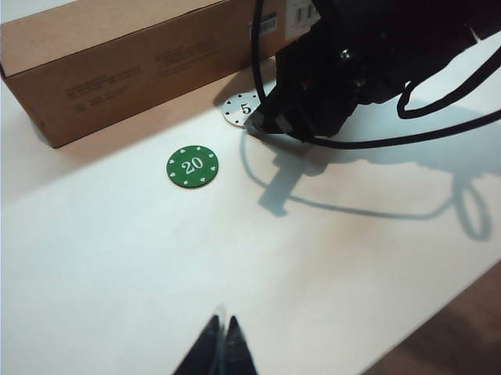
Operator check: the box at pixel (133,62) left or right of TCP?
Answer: left
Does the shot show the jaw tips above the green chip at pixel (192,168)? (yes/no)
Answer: no
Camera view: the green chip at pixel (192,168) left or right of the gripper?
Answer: left
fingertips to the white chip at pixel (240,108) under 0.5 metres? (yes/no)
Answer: yes
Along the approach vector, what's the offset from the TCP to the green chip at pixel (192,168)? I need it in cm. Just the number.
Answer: 17.0
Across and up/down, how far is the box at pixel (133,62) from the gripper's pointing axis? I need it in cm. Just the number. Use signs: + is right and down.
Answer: [-8.3, -3.4]
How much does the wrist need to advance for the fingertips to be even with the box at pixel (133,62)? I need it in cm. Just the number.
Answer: 20.6
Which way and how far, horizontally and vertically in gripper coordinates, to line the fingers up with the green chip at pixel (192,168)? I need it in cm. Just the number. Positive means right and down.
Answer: [-4.0, 3.4]
